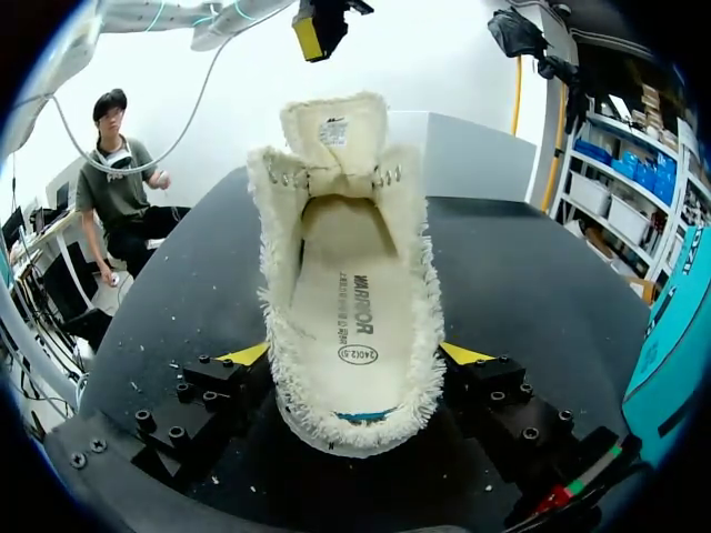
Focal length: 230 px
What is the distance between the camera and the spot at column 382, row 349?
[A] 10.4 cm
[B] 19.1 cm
[A]
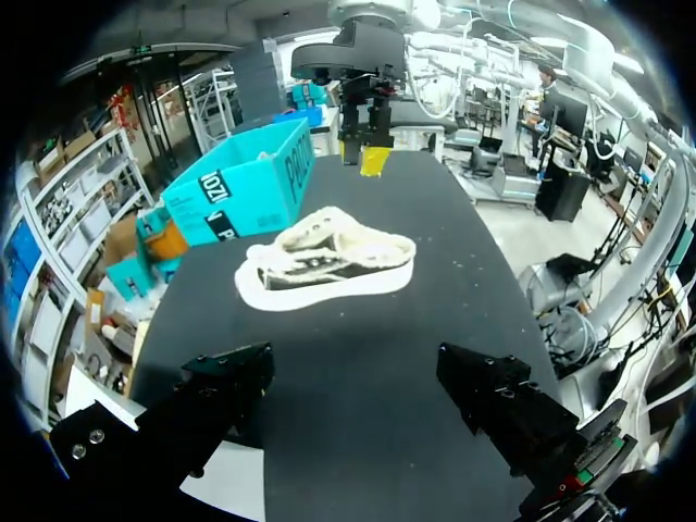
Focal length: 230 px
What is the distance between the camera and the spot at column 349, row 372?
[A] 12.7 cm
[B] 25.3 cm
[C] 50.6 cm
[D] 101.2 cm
[B]
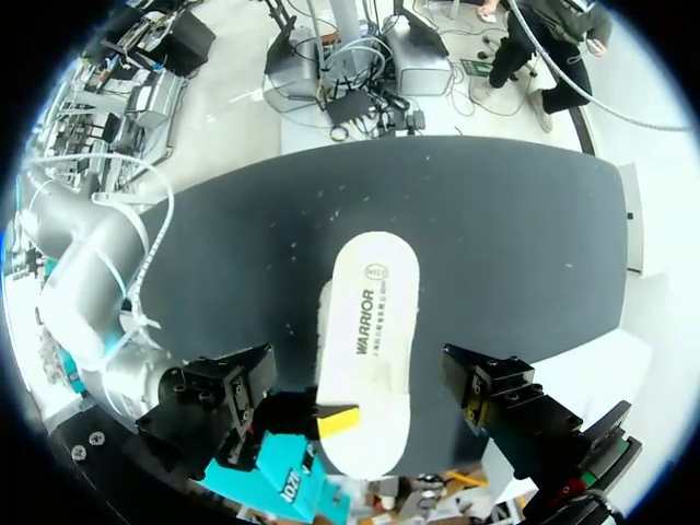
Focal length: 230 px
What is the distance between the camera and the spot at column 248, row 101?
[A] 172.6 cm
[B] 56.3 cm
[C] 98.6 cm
[C]
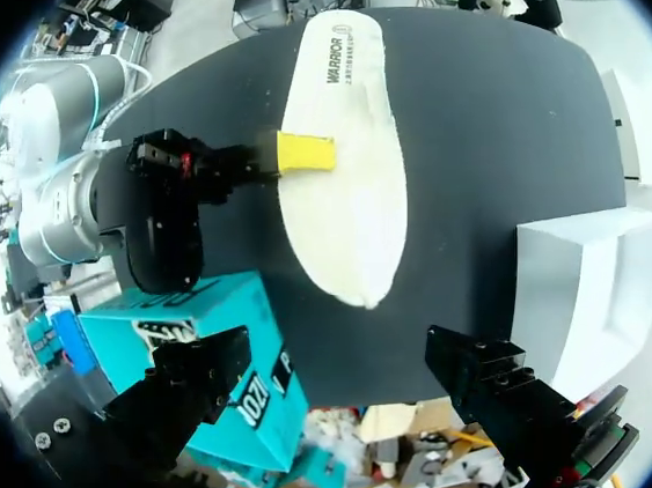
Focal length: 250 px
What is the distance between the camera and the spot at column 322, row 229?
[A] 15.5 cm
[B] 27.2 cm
[A]
